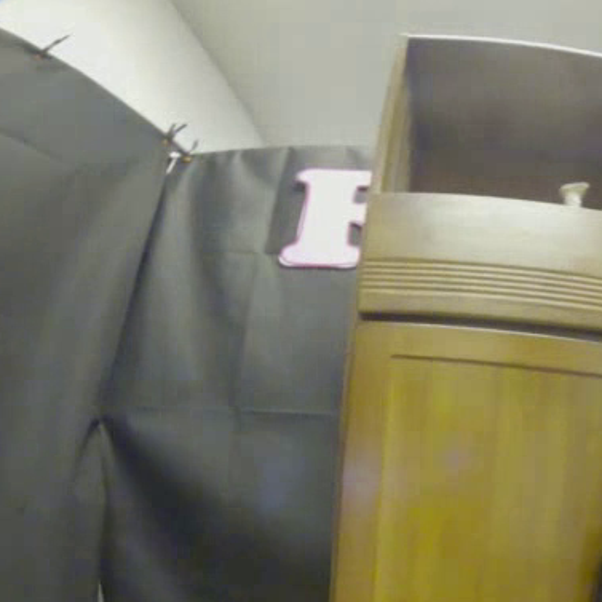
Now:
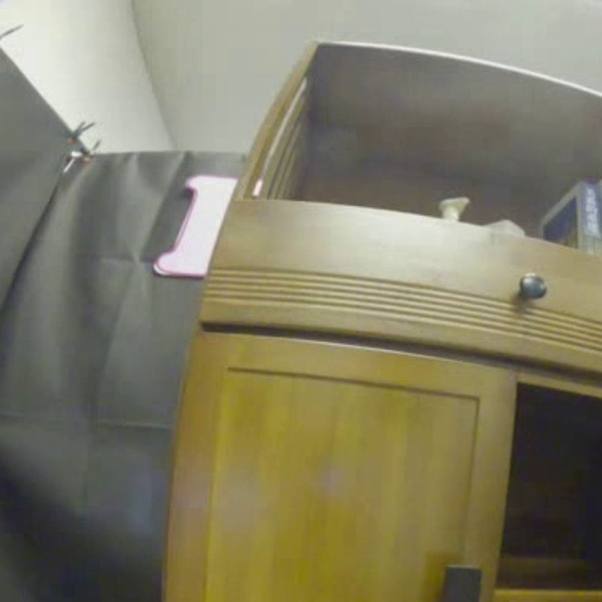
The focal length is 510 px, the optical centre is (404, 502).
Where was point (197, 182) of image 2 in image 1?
[307, 176]
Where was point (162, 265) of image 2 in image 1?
[287, 257]
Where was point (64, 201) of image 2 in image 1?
[175, 200]
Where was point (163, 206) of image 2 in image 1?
[278, 201]
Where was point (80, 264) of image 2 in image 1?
[204, 257]
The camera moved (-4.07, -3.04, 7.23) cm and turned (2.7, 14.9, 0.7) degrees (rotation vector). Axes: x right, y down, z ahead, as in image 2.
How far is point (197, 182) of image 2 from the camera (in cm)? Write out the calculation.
Same point in image 1: (307, 176)
Lens distortion: too large to triangulate
Estimated depth ≈ 82.8 cm
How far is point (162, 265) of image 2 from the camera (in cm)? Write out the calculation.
Same point in image 1: (287, 257)
Lens distortion: too large to triangulate
Estimated depth ≈ 82.0 cm
